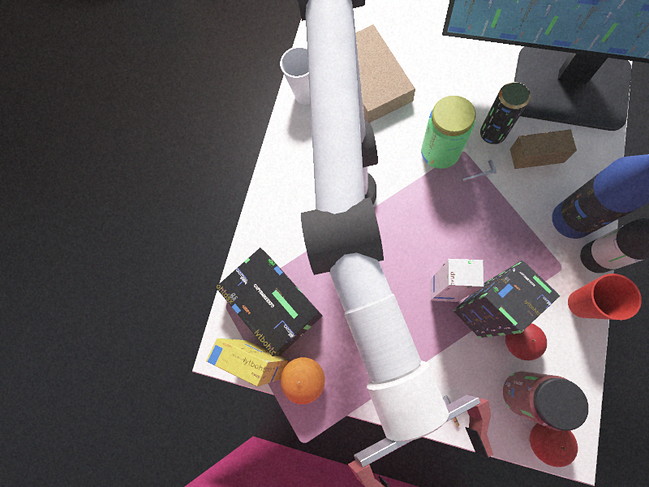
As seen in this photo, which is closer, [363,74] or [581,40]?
[581,40]

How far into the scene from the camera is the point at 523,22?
2.353 feet

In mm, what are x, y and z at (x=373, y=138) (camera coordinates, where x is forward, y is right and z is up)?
(610, 73, 157)

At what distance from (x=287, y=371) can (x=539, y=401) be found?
15.19 inches

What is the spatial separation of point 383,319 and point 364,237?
7.8 cm

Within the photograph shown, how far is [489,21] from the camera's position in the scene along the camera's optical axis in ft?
2.407

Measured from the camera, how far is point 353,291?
38.7cm

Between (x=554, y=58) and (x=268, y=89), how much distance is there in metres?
1.203

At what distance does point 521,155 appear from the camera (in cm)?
77.4

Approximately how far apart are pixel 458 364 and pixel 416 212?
0.294m

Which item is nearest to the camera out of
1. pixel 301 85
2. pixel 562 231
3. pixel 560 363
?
pixel 560 363

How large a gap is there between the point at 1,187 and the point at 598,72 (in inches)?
86.56

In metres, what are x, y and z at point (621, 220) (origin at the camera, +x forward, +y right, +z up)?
(1.478, 1.074, 0.084)

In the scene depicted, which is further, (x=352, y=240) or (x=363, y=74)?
(x=363, y=74)

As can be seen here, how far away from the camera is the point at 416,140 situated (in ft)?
2.792

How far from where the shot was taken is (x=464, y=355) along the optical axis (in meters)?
0.735

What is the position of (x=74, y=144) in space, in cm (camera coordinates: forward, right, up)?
(181.0, -110.7, 44.0)

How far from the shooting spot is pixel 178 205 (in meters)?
1.680

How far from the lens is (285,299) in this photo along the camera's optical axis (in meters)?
0.726

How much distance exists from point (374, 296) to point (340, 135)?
6.25 inches

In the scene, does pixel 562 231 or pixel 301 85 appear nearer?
pixel 562 231

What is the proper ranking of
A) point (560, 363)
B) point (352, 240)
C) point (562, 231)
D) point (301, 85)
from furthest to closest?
point (301, 85)
point (562, 231)
point (560, 363)
point (352, 240)

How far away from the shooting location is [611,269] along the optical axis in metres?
0.708
